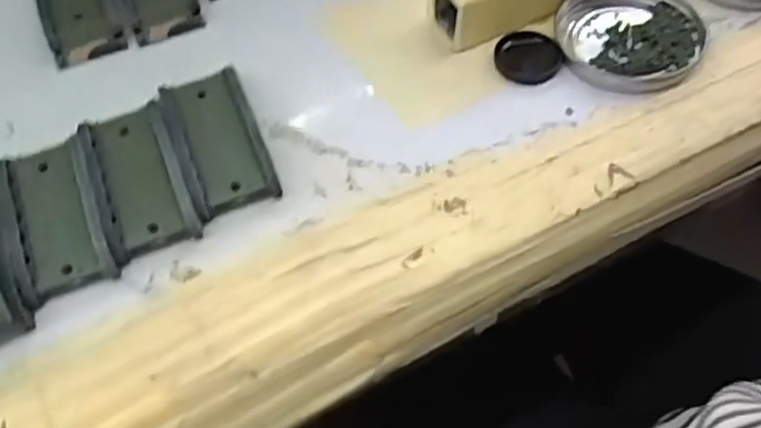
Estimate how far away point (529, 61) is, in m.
0.384
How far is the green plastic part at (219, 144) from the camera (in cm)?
36.3
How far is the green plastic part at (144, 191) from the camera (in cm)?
35.4
